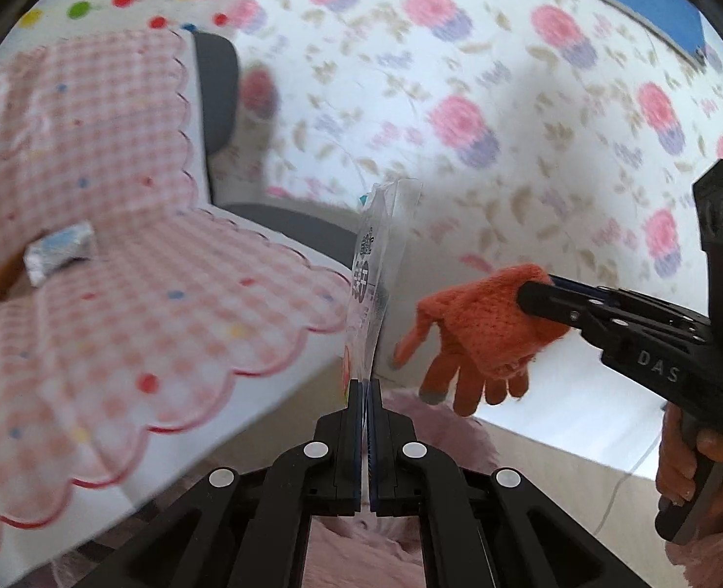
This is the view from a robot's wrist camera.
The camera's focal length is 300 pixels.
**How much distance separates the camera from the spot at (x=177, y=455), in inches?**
In camera coordinates, the spot at (x=177, y=455) has a depth of 5.8 inches.

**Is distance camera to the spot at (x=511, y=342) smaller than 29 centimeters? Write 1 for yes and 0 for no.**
1

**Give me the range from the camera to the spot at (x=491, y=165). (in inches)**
The camera is separated from the spot at (x=491, y=165) by 20.0 inches.

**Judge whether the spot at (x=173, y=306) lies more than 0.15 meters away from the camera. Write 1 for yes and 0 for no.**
1

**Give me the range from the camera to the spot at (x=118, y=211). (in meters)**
In this image, the depth of the spot at (x=118, y=211) is roughly 0.342 meters.

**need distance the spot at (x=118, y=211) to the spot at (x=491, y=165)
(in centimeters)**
The 3D distance between the spot at (x=118, y=211) and the spot at (x=491, y=165) comes to 65.4 centimeters.

